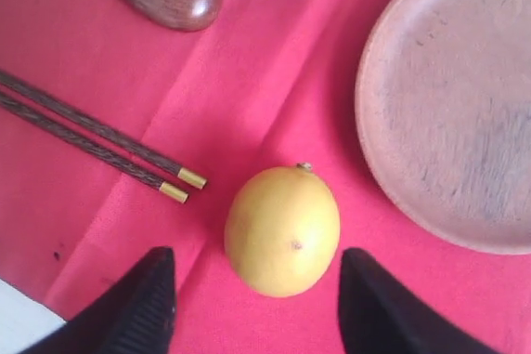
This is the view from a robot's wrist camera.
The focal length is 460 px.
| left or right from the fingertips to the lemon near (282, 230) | right |
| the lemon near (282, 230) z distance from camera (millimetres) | 193 |
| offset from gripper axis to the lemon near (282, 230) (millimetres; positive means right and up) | 11, -25 |
